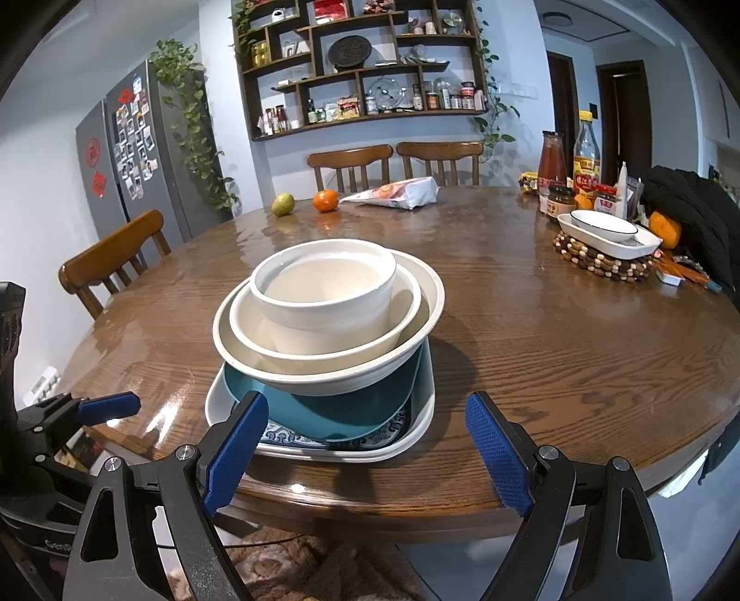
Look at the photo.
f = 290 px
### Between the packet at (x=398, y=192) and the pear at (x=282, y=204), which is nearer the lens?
The packet is the nearer one.

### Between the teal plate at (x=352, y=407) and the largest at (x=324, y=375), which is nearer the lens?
The largest is the nearer one.

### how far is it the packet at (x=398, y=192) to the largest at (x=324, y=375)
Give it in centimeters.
approx 50.8 cm

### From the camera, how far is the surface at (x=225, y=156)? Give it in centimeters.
Roughly 131.4 cm from the viewpoint.

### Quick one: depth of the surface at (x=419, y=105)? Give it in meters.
About 1.117 m from the camera.

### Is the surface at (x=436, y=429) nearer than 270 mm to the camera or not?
yes

